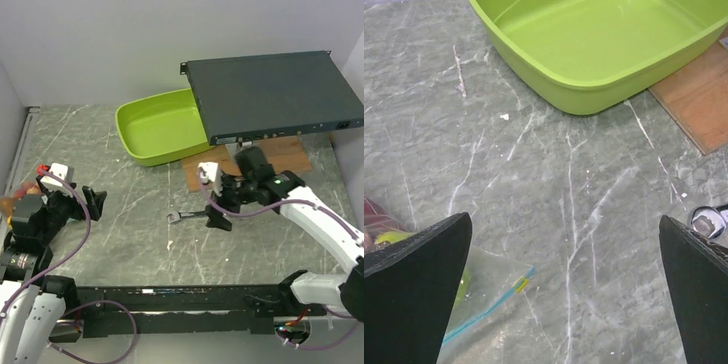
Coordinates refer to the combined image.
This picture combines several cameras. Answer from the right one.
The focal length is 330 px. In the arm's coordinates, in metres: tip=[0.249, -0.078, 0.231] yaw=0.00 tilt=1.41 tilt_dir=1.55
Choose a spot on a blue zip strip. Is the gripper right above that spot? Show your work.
Blue zip strip: at (496, 305)
Spot straight below the gripper: (546, 305)
Offset right in the picture ≈ -0.051 m
Offset up in the picture ≈ -0.002 m
Picture right, in the arm's axes = (cos(yaw), sin(yaw)) = (cos(0.00), sin(0.00)) = (1.000, 0.000)
Picture up, in the arm's axes = (-sin(yaw), cos(yaw)) = (0.000, 1.000)
Move = offset right × picture right + offset up × picture up = -0.051 × (1.000, 0.000) + (-0.002) × (0.000, 1.000) = (-0.051, -0.002) m
New position = tip + move = (0.249, -0.078) + (-0.051, -0.002) = (0.198, -0.080) m
Distance to move = √((-0.051)² + (-0.002)²) = 0.051 m
Lined up (within 0.02 m)? 0.051 ≥ 0.02, so no
